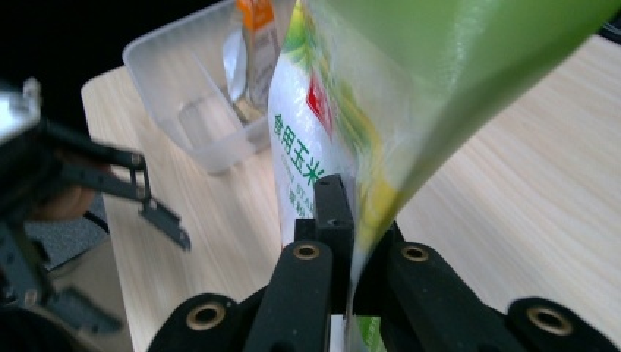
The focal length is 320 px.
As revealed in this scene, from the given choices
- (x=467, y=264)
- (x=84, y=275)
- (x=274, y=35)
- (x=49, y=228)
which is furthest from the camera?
(x=49, y=228)

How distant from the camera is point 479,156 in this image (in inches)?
12.41

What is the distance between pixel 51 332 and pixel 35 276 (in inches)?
10.02

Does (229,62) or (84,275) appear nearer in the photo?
(229,62)

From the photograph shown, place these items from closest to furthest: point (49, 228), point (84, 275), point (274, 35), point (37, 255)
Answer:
point (37, 255), point (274, 35), point (84, 275), point (49, 228)

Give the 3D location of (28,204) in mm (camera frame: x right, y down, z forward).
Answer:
(-164, 17, 185)

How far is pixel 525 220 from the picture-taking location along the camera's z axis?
10.79 inches

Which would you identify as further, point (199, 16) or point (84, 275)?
point (84, 275)

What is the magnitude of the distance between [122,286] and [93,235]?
3.185 feet

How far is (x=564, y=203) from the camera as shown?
0.28m

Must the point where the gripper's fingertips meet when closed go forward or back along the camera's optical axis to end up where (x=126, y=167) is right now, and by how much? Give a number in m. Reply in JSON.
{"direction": "forward", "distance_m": 0.097}

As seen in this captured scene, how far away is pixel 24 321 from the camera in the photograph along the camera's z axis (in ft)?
1.15

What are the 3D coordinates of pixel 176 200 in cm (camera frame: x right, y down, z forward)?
(-13.9, 2.5, 33.0)

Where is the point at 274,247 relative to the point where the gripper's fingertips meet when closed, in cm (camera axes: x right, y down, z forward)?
(-4.1, 5.8, 17.7)

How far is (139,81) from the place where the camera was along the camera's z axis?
0.32 m

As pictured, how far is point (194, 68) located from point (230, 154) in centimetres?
13.2

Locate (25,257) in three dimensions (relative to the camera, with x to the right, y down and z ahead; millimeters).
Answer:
(-154, 44, 172)

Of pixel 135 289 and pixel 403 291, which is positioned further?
pixel 135 289

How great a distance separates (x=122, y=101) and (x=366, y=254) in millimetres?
454

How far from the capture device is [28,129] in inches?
7.12

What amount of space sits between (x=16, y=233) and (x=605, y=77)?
0.54 meters

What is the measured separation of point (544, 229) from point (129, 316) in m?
0.36

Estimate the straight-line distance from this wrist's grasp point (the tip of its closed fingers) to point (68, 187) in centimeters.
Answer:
18.1

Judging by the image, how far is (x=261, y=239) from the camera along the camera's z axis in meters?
0.29

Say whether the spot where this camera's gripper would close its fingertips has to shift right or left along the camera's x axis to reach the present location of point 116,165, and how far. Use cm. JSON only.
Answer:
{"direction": "left", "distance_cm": 13.6}

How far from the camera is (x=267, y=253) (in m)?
0.29

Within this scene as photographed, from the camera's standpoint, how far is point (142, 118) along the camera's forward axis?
40.4 centimetres
